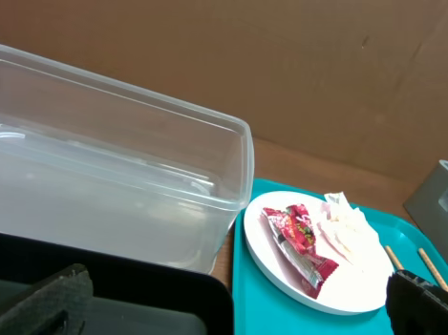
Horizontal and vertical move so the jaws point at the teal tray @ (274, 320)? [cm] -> Right: 3.1 cm / down: 17.3 cm
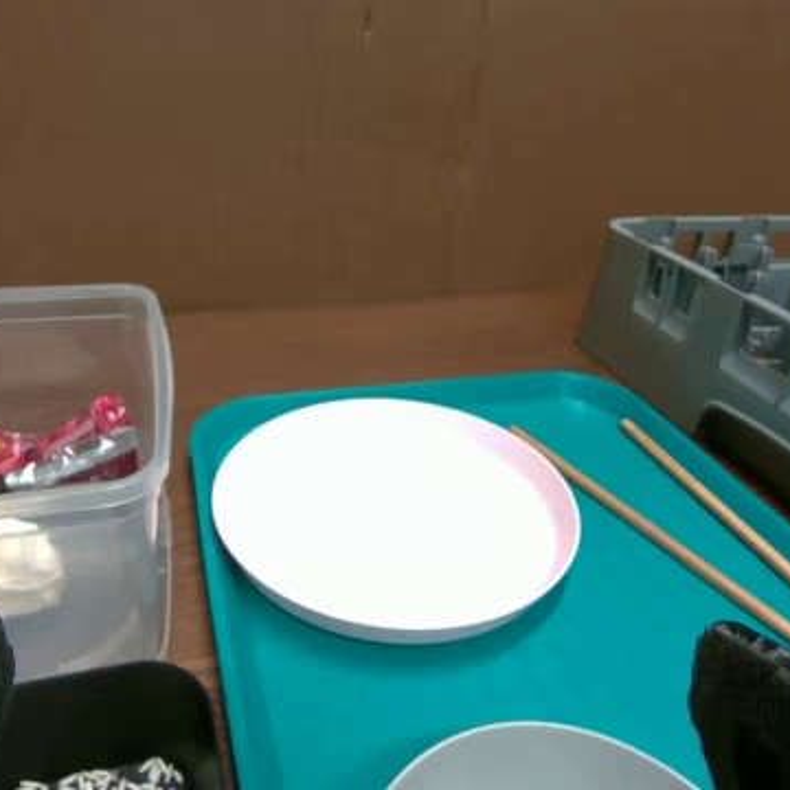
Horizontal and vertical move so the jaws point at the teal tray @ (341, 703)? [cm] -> Left: 0.5 cm / down: 16.1 cm
